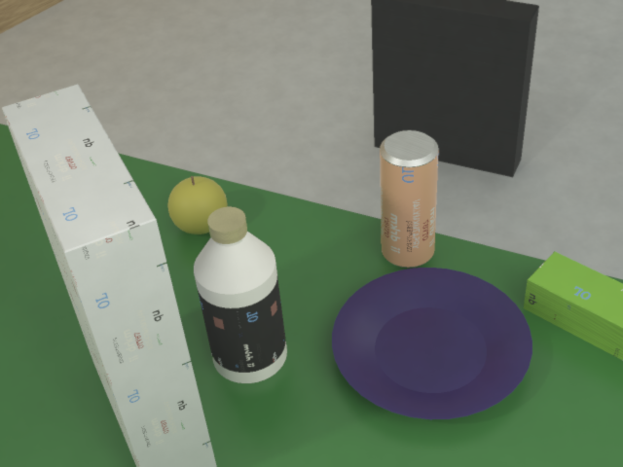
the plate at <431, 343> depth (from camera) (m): 0.800
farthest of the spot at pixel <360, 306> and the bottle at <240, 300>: spot at pixel <360, 306>
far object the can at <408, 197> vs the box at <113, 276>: can
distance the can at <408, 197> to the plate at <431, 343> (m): 0.134
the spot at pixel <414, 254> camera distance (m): 0.862
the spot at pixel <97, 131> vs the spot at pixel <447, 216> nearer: spot at pixel <97, 131>
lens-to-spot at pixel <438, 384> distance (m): 0.766
